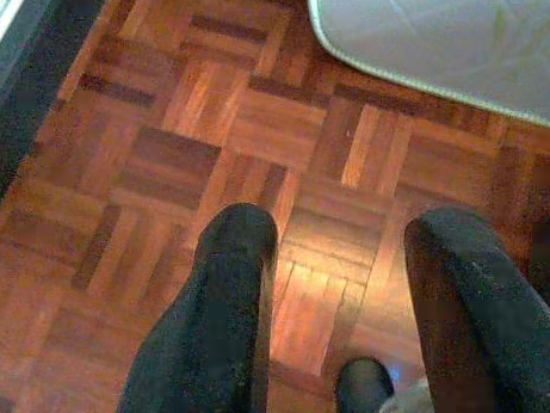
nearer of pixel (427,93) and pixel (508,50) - pixel (508,50)
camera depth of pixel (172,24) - 76 cm
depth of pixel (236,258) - 8 cm
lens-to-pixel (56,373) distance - 63 cm
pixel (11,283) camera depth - 67 cm
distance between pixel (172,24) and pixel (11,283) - 44 cm
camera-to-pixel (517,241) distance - 61 cm
